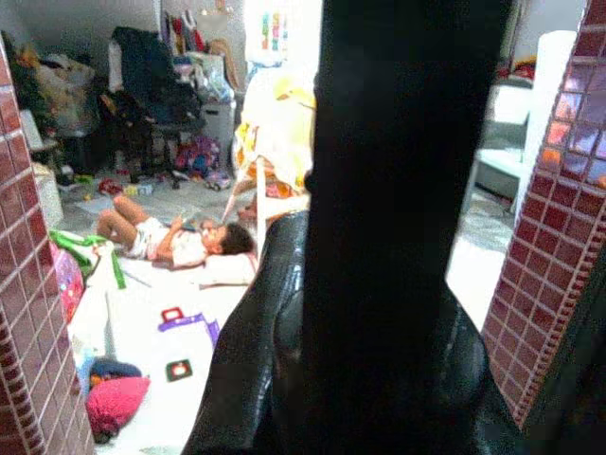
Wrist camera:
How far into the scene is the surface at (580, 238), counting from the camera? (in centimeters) about 68 centimeters
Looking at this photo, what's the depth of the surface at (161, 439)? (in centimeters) about 99 centimeters
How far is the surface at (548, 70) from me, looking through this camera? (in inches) about 42 inches
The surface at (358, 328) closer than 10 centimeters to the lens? yes
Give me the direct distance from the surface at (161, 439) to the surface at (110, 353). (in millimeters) about 328 millimeters
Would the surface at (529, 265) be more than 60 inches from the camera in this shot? no
